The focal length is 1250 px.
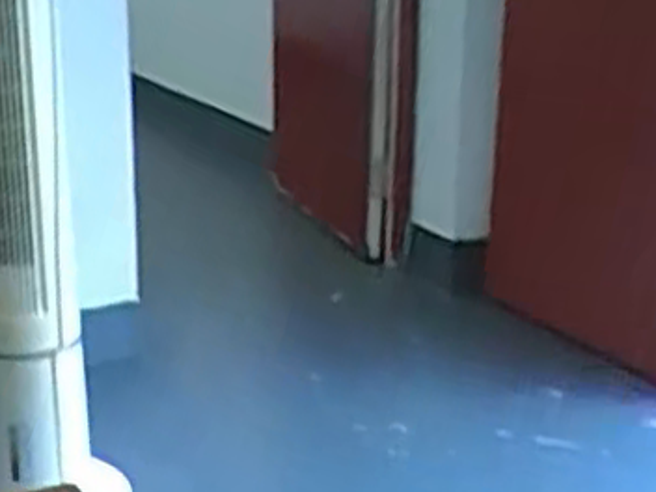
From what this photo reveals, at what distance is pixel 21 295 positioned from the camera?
1782 mm

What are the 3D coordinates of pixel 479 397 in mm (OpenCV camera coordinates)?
(279, 286, 2421)

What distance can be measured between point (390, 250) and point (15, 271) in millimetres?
1133

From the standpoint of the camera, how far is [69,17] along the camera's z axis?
7.822 feet

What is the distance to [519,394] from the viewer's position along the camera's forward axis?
239.8cm

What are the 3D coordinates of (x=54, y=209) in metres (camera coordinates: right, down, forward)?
(-0.407, -0.057, 1.844)

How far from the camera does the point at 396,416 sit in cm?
243.4

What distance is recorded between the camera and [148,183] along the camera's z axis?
9.636 feet

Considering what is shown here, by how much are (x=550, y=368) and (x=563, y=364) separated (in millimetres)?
26

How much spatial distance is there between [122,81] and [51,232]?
567mm

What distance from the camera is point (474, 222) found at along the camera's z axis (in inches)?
94.36

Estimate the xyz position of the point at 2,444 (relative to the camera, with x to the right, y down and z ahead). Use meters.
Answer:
(-0.506, 0.311, 1.898)

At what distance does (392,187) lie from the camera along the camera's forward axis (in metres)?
2.518

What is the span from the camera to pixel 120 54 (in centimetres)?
228.5

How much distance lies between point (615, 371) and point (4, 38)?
4.561 ft

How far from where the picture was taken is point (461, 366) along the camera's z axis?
2445 millimetres
